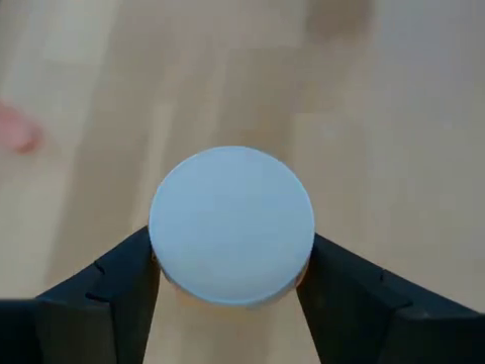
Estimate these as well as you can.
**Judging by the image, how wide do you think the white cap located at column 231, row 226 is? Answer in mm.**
44 mm or so.

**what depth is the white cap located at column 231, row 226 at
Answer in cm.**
Its depth is about 8.8 cm.

